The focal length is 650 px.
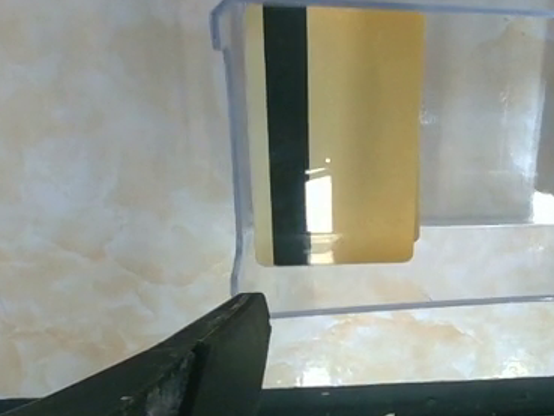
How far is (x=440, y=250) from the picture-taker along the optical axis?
0.856 ft

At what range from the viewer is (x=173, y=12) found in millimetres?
231

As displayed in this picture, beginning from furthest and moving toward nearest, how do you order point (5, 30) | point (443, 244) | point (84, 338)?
point (84, 338) → point (443, 244) → point (5, 30)

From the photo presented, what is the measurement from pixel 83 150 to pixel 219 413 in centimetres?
15.5

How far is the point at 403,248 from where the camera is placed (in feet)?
0.738

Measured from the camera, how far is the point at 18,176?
25.5cm

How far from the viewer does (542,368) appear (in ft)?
0.928

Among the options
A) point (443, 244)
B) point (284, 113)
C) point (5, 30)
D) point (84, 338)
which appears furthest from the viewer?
point (84, 338)

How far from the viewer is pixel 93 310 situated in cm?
27.6

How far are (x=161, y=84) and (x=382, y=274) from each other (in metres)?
0.111

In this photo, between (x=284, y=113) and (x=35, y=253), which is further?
(x=35, y=253)

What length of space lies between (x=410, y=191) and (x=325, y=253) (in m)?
0.037

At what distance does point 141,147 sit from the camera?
0.819ft

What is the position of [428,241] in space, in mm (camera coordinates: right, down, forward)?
(62, 14, 260)

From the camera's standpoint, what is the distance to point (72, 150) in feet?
0.823

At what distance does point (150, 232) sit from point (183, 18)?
81mm

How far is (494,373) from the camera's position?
11.19 inches

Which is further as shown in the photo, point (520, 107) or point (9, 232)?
point (9, 232)

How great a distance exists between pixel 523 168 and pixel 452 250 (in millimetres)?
44

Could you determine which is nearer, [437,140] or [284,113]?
[284,113]

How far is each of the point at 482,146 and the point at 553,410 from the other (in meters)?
0.146

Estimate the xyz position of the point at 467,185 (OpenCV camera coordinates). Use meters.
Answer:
(0.076, -0.009, 0.250)

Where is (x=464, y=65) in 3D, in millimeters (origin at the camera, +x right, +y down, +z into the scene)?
(69, -53, 232)
